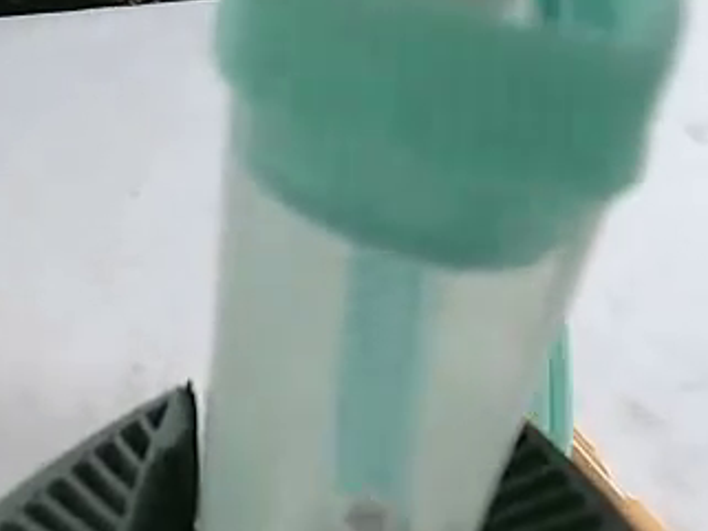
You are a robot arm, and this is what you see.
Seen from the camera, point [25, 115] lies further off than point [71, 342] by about 8 centimeters.
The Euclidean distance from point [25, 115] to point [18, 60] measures 4 centimeters.
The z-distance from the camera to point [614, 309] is 37 centimeters.
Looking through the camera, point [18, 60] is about 42 centimeters away.
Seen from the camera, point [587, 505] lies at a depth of 10 centimeters.
